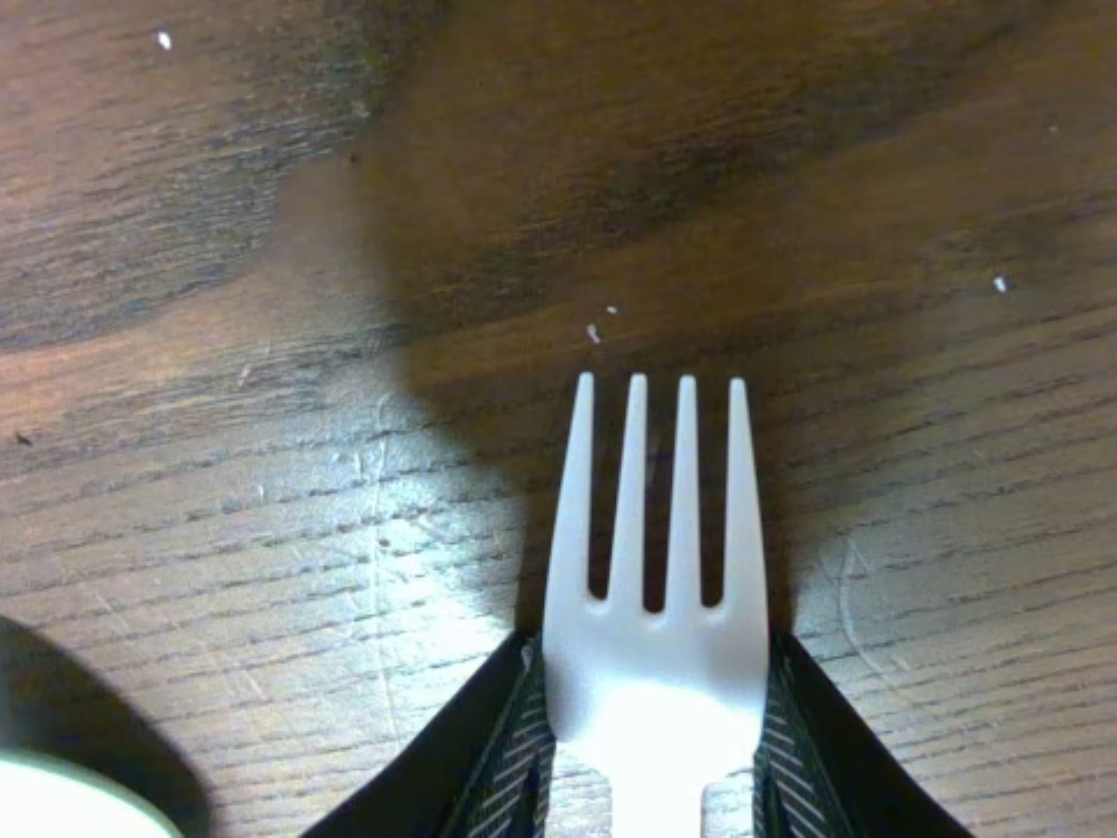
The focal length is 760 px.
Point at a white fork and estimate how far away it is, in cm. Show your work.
Position in the image: (655, 673)
Edges: (545, 606), (764, 606)
Apparent size = 764 - 545 = 219 px
True size ≈ 2.5 cm
Distance = focal length × true size / apparent size = 760 × 2.5 / 219 = 8.7 cm
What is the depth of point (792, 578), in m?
0.090
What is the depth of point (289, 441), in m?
0.082
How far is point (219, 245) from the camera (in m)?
0.072
